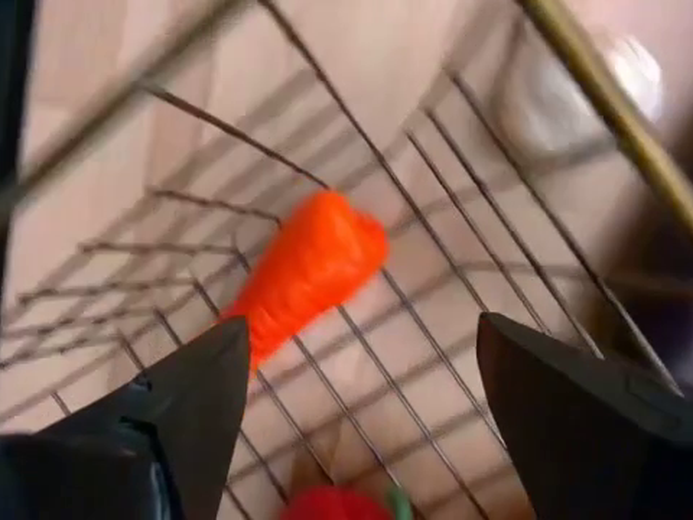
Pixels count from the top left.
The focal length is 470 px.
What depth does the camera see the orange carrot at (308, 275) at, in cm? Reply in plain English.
Looking through the camera, the orange carrot at (308, 275) is about 16.8 cm away.
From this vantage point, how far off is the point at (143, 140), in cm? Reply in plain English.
The z-distance from the camera to the point at (143, 140) is 21.3 cm.
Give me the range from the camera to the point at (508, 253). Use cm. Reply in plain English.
The depth of the point at (508, 253) is 19.7 cm.
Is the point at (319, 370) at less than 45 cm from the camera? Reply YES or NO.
YES
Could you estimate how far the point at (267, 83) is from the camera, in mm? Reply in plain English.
The depth of the point at (267, 83) is 201 mm.
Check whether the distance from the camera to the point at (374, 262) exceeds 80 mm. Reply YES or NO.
YES
